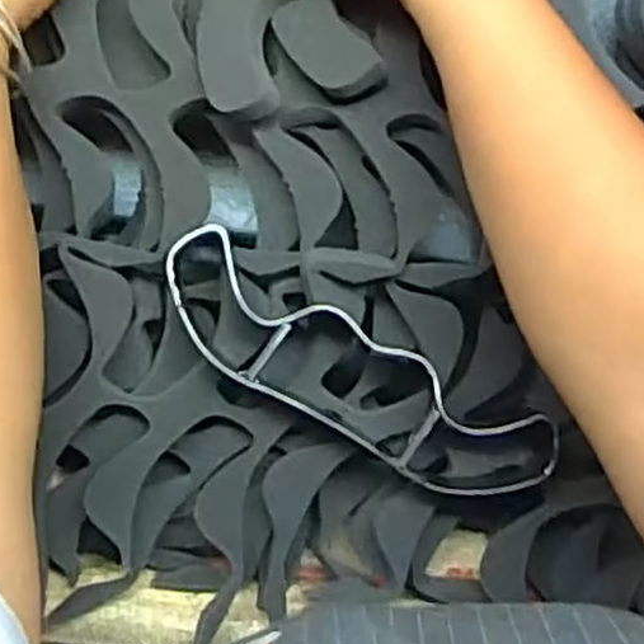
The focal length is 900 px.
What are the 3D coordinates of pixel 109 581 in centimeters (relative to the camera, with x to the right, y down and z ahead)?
(-11.2, 13.6, 47.8)

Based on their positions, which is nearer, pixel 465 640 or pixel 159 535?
pixel 465 640

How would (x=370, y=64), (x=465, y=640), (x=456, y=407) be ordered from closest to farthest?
(x=465, y=640) → (x=370, y=64) → (x=456, y=407)

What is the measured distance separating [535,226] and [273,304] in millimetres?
156

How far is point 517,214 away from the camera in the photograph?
1.185ft

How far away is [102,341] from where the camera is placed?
44.5 cm

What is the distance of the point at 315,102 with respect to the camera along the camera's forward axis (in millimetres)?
439

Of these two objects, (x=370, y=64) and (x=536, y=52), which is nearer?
(x=536, y=52)

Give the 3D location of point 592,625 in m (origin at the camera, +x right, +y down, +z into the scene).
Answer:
(0.096, 0.108, 0.321)

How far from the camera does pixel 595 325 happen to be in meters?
0.34

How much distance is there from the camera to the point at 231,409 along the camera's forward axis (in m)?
0.46

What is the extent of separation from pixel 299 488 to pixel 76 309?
14.3 cm

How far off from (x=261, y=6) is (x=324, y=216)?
10.5 cm

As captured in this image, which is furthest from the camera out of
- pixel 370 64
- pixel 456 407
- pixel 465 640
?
pixel 456 407

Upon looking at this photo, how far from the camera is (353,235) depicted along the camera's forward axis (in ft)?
1.51

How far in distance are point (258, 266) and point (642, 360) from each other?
0.20 meters

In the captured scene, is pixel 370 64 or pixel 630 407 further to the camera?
pixel 370 64

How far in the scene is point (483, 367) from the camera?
1.570 ft

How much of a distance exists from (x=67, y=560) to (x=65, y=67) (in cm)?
25.3

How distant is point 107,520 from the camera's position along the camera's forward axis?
0.45 m

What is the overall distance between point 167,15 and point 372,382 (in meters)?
0.22

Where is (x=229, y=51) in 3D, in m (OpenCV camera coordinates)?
(-0.044, -0.129, 0.423)

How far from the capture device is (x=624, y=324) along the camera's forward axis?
0.34 metres
